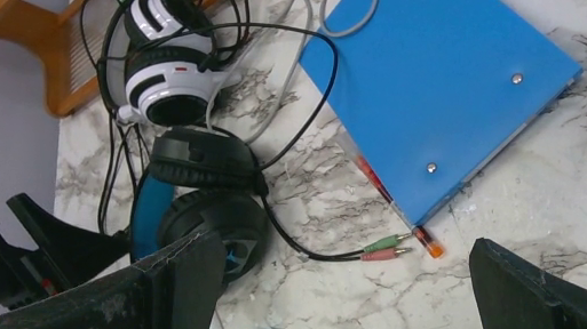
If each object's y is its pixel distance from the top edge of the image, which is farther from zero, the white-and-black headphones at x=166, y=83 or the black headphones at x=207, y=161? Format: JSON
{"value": "the black headphones"}
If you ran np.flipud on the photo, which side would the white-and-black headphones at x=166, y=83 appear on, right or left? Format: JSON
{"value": "left"}
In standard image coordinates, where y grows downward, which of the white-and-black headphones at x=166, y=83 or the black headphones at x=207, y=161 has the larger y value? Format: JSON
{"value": "the black headphones"}
